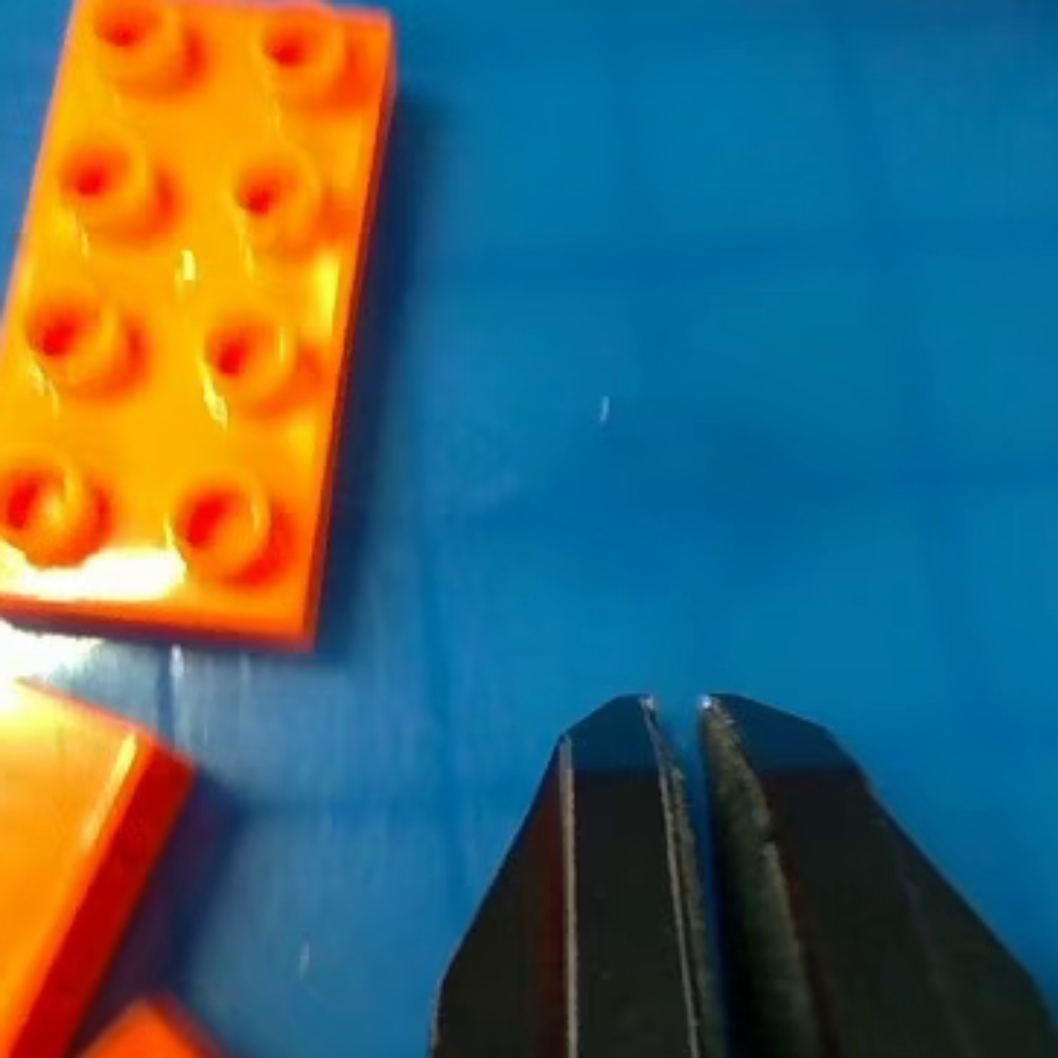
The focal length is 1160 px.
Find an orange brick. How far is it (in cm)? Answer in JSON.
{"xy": [147, 491], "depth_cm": 10.1}
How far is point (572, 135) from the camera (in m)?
0.123
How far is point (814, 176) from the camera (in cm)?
12.5
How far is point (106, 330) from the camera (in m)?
0.100
